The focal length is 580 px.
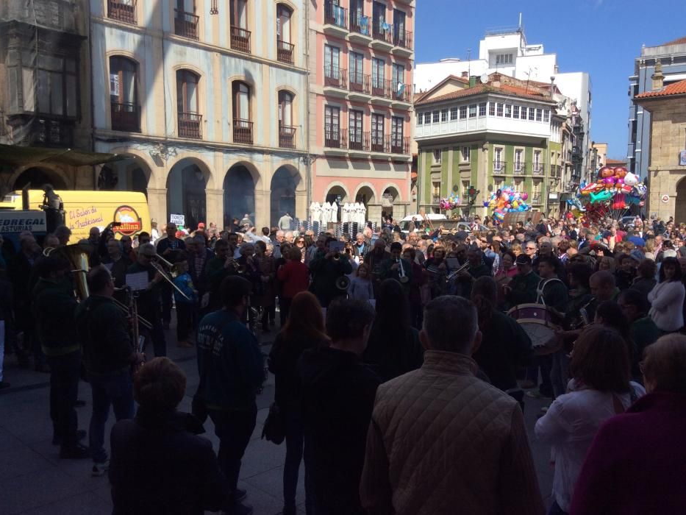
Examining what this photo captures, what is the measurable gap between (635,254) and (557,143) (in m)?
51.1

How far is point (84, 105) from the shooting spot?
20593 millimetres

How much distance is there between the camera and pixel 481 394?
212cm

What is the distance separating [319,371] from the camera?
2.96 m

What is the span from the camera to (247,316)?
8.54 m

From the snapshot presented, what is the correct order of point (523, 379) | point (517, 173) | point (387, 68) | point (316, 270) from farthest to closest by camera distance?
point (517, 173) > point (387, 68) > point (316, 270) > point (523, 379)

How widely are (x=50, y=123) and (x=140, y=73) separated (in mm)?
3983

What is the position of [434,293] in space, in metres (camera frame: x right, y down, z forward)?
(1.62, 0.65, 10.27)

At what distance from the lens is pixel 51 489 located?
15.0 ft

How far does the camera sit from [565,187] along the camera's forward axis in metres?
62.3

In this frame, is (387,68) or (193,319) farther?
(387,68)

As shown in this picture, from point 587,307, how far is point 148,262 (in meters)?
5.44

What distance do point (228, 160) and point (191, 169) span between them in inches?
116

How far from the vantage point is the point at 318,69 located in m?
28.5

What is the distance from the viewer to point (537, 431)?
289 centimetres

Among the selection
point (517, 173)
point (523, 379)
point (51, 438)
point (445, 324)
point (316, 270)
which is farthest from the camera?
point (517, 173)

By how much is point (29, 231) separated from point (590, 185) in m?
21.5

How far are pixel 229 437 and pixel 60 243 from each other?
18.4 ft

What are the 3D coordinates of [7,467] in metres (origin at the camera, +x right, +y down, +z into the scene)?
(-2.87, 1.80, 4.95)

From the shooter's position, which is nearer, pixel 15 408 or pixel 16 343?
pixel 15 408

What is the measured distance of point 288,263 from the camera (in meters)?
9.21

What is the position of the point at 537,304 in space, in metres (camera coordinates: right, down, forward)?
(1.91, 0.46, 5.68)

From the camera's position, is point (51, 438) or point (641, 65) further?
point (641, 65)
